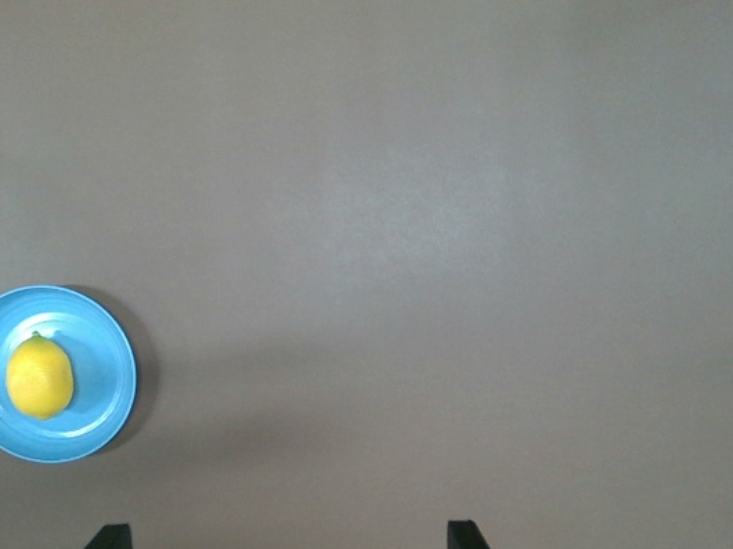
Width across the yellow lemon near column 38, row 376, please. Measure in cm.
About 7.6 centimetres, judging by the image.
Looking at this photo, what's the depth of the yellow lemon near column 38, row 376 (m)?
The camera is 0.547 metres from the yellow lemon near column 38, row 376.
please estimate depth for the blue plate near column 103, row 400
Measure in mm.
601 millimetres or so.
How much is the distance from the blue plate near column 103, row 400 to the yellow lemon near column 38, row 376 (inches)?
I'd say 3.0 inches.
